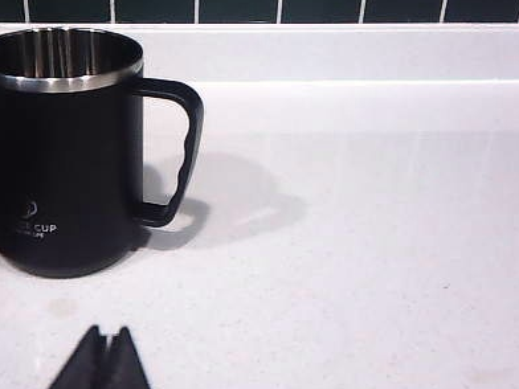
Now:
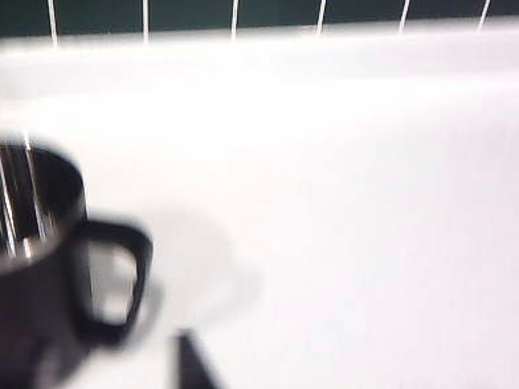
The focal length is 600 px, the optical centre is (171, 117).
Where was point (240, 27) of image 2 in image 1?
[284, 21]
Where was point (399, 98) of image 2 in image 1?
[439, 97]
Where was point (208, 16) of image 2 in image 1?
[254, 7]
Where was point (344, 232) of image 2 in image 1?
[387, 180]
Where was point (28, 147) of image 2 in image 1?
[93, 32]
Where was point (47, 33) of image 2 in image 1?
[106, 15]
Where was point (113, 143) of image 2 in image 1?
[161, 113]
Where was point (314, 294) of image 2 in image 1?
[357, 218]
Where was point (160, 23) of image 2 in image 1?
[210, 12]
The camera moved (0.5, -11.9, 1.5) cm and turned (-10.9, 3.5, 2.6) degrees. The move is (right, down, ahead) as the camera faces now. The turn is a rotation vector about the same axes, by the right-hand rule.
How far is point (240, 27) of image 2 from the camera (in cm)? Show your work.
In image 1: (284, 21)
Lens distortion: small
Without the rotation = (284, 21) rotated by (10.9, -3.5, -2.6) degrees = (244, -104)
Disparity in y = -104 − 27 = -131 px
Pixels from centre = -104 − 117 = -221 px
Depth = (focal length × move down − pixels from centre × move ahead) ÷ disparity = (600 × (-11.9) − (-221) × 1.5) ÷ (-131) = (-7140 − (-331.5)) ÷ (-131) = -6808.5 ÷ (-131) = 52.0 cm
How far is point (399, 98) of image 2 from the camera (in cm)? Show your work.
In image 1: (439, 97)
Lens distortion: small
Without the rotation = (439, 97) rotated by (10.9, -3.5, -2.6) degrees = (399, -29)
Disparity in y = -29 − 98 = -127 px
Pixels from centre = -29 − 117 = -146 px
Depth = (focal length × move down − pixels from centre × move ahead) ÷ disparity = (600 × (-11.9) − (-146) × 1.5) ÷ (-127) = (-7140 − (-219)) ÷ (-127) = -6921 ÷ (-127) = 54.5 cm
